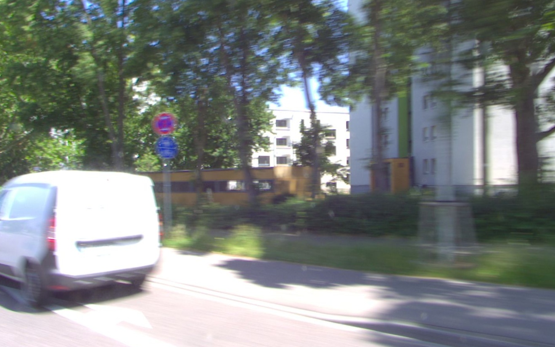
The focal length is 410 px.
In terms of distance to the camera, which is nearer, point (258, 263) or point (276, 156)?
point (258, 263)

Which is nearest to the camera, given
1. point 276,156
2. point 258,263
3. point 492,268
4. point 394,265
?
point 492,268

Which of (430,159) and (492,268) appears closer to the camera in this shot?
(492,268)

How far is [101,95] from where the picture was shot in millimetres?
18527

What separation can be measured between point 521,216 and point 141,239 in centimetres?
848

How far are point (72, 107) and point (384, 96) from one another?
1636 cm

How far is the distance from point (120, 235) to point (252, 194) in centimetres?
950

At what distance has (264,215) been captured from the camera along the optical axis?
528 inches

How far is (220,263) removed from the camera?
8.16m

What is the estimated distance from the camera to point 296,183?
63.7 ft

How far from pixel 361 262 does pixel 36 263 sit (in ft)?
16.9

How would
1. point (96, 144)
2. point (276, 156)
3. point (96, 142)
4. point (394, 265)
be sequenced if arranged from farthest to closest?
point (276, 156), point (96, 144), point (96, 142), point (394, 265)

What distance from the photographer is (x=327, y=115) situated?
68963mm

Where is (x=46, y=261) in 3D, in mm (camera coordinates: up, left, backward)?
(-1056, 2894, -5078)

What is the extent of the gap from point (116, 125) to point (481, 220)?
1789cm

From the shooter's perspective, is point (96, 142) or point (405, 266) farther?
point (96, 142)

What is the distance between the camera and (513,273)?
20.3 ft

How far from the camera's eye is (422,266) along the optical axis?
6.87 metres

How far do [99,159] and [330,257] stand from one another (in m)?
15.8

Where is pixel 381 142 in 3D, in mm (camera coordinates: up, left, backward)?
(899, -3132, -12542)

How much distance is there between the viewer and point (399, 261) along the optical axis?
735 cm

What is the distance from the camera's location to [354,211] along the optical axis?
462 inches

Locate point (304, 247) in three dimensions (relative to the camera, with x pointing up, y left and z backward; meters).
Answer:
(-1.51, -0.58, -8.77)
